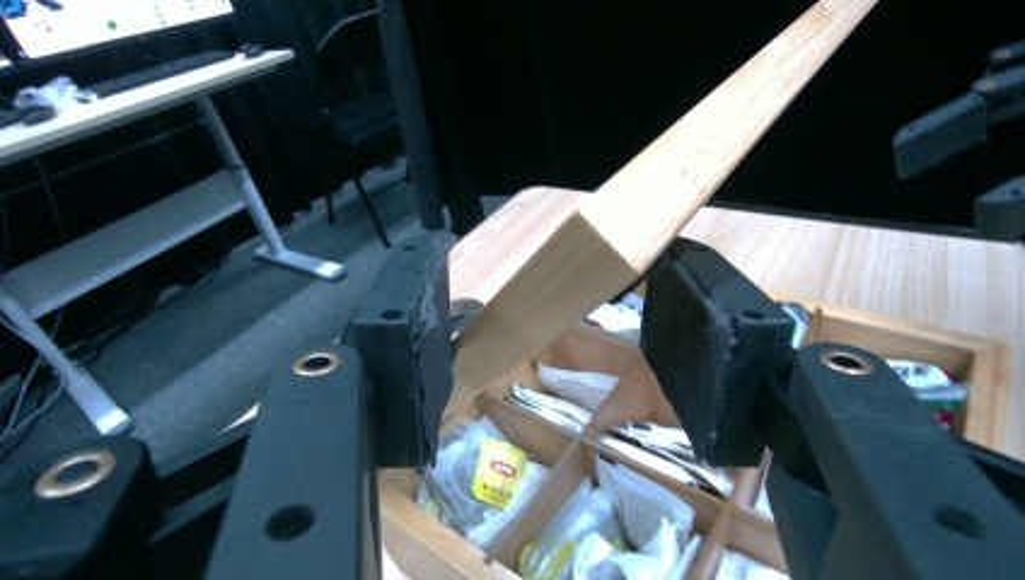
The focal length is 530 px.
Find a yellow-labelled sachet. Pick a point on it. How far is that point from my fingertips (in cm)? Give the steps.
Where the fingertips would meet: at (559, 299), depth ≈ 11.2 cm
Yellow-labelled sachet: at (504, 460), depth ≈ 27.1 cm
Ahead = object depth − fingertip depth = 27.1 − 11.2 = 15.9 cm
Right of the fingertips ≈ -1.4 cm
Down from the fingertips ≈ 8.6 cm
Straight-line distance = √(ahead² + right² + down²) = √(15.9² + (-1.4)² + 8.6²) = 18.1 cm
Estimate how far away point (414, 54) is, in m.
1.367
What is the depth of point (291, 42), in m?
2.158
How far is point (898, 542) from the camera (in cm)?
4.7
